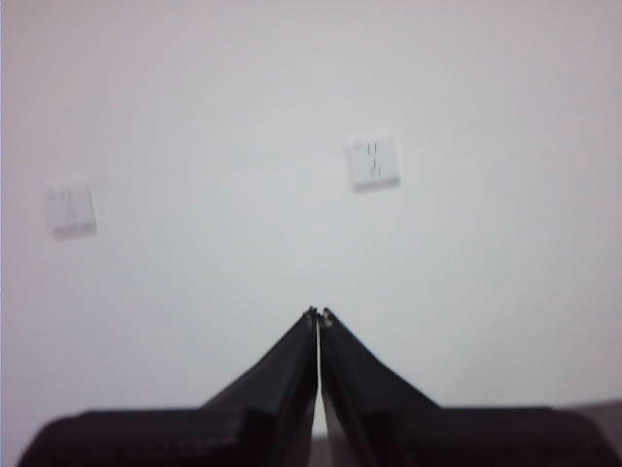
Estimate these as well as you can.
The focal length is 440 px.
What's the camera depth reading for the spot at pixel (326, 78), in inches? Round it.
30
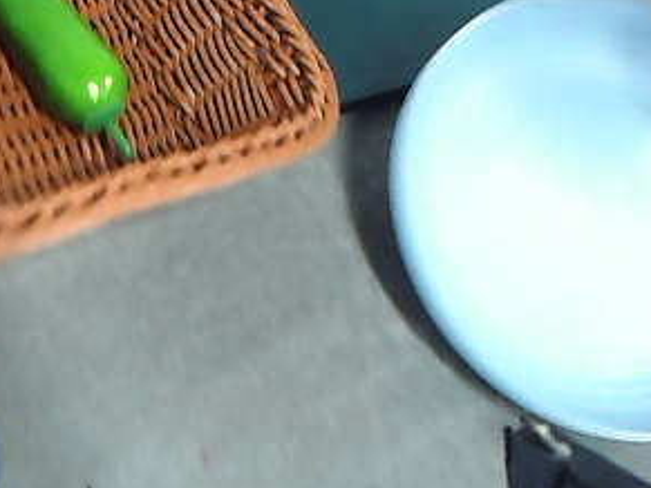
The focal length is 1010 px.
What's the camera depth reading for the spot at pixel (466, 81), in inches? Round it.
18
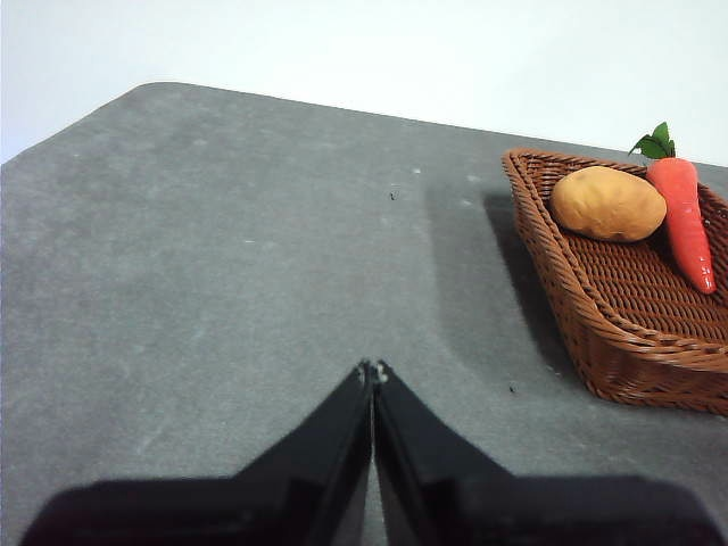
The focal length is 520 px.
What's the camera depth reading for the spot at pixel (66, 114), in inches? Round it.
28
